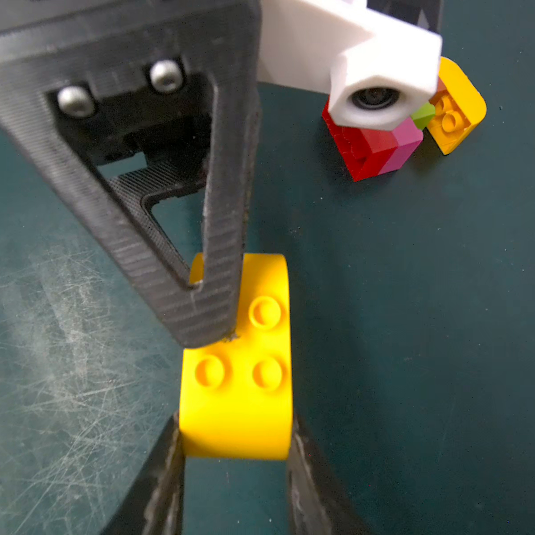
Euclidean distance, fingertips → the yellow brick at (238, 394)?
1.8 centimeters
